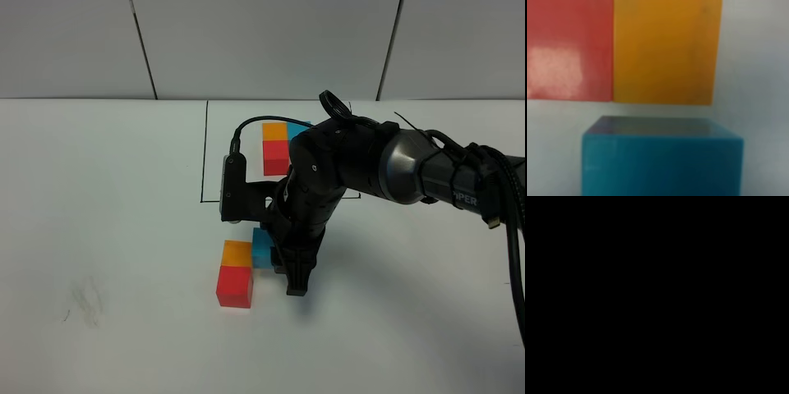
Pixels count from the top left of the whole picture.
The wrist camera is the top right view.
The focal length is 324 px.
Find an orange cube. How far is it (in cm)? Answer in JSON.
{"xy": [667, 51], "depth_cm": 12.5}
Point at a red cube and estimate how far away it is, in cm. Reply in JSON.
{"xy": [556, 50], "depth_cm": 12.4}
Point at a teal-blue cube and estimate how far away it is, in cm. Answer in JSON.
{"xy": [662, 192], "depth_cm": 9.4}
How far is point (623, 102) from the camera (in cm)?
12.8
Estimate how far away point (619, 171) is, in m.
0.092
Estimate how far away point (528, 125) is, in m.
0.162
